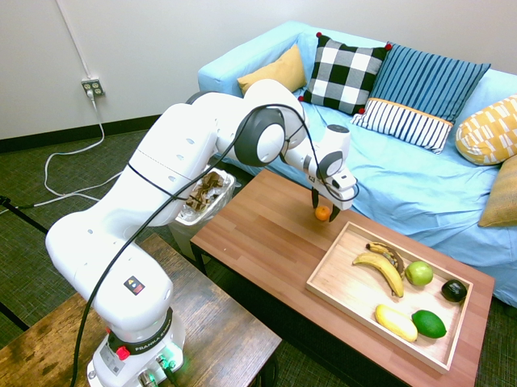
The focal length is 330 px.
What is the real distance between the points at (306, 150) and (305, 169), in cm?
5.6
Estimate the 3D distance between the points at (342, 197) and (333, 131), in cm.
21.5
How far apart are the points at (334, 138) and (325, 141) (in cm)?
2.7
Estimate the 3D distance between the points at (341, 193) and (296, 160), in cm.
18.9
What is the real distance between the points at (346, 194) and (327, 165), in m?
0.161
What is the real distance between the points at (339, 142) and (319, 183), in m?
0.211
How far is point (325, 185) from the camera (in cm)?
108.8
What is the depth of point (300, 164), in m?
0.947
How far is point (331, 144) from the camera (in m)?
0.925
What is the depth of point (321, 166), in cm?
90.5
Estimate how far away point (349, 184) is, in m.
1.004
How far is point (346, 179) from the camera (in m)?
1.011
